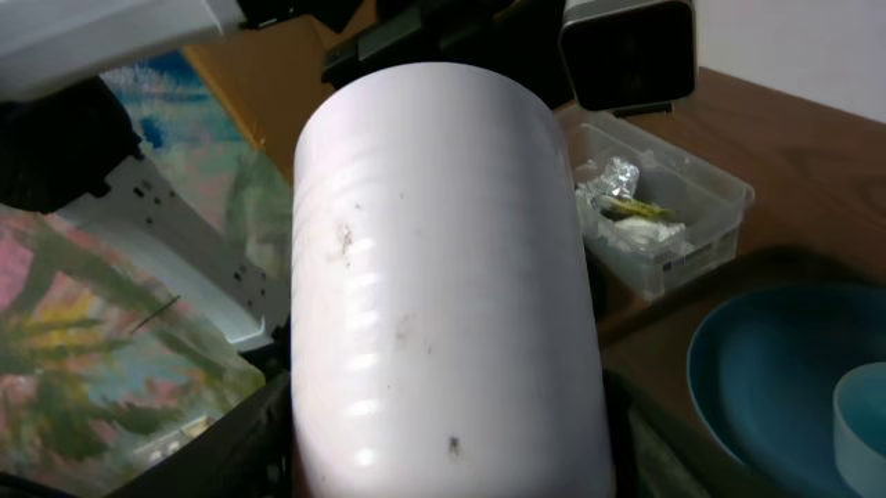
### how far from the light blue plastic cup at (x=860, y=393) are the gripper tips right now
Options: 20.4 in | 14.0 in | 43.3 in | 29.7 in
14.0 in

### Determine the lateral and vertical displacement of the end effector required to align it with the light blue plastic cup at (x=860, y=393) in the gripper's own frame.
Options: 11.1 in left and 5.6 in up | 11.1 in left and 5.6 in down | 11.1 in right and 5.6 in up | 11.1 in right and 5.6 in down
11.1 in right and 5.6 in down

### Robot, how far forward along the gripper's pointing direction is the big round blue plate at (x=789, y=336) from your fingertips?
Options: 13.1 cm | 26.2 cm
26.2 cm

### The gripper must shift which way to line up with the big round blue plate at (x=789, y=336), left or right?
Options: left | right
right

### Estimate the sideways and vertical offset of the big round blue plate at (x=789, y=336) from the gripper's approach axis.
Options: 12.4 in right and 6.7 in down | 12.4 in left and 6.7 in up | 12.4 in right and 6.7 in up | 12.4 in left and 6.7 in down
12.4 in right and 6.7 in down

